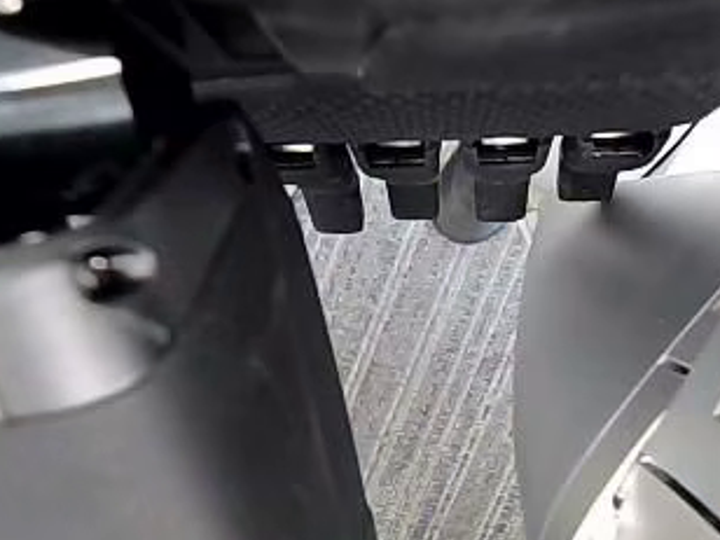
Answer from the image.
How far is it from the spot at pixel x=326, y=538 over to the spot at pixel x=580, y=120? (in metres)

0.054m.

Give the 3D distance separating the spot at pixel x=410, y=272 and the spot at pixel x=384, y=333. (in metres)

0.056m.

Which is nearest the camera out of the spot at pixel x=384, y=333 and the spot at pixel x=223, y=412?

The spot at pixel x=223, y=412.

